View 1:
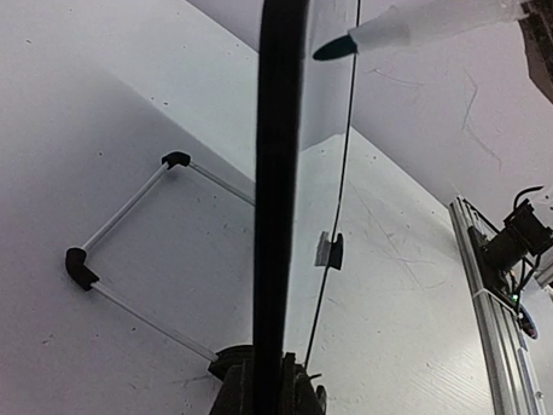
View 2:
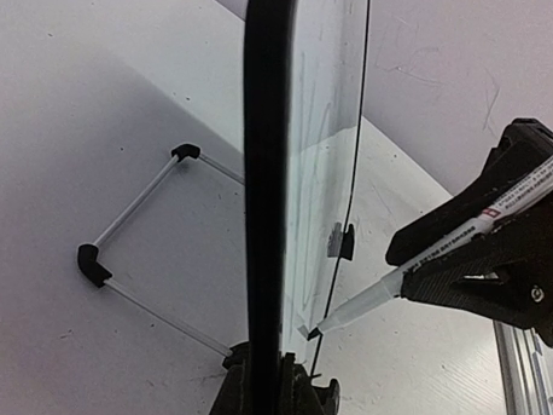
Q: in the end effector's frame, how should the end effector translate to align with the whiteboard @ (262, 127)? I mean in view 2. To center the whiteboard @ (262, 127) on the tool axis, the gripper moves 0.1 centimetres left and 6.8 centimetres up.
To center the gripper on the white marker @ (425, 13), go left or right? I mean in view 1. Measured against the claw, the white marker @ (425, 13) lies right.
